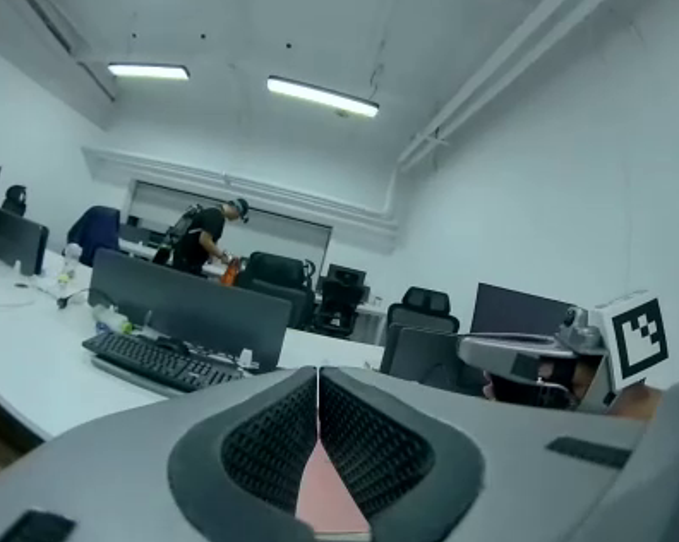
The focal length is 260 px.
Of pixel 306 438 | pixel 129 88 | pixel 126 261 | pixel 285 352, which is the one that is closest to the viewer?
pixel 306 438

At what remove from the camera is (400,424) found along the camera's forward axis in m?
0.071

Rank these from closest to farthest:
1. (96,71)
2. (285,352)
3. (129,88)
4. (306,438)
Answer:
(306,438) → (285,352) → (96,71) → (129,88)

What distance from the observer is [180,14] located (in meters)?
1.721

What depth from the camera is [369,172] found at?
3.638 m

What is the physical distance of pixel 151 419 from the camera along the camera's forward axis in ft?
0.202

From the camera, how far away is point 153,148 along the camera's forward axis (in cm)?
323.1

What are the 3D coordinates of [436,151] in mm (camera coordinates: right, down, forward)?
(1368, -1619, 3268)

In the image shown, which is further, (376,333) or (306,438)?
(376,333)

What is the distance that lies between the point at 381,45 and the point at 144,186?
4.214 m

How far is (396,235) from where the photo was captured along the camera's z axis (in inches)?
159.09

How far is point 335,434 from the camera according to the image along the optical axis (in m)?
0.099

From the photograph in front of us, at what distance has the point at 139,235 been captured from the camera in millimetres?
3414

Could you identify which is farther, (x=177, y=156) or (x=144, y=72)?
(x=177, y=156)

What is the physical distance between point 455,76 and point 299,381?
327.0 centimetres

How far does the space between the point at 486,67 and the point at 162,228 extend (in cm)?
472.0

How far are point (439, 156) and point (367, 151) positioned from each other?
1070mm

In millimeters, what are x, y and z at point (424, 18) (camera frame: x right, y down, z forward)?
(816, -2207, 1637)

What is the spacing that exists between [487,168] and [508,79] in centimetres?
81.0

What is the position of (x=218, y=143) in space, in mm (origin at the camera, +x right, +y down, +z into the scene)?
(-1819, -1919, 3366)

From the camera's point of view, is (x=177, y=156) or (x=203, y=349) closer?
(x=203, y=349)

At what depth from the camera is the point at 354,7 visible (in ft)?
5.463
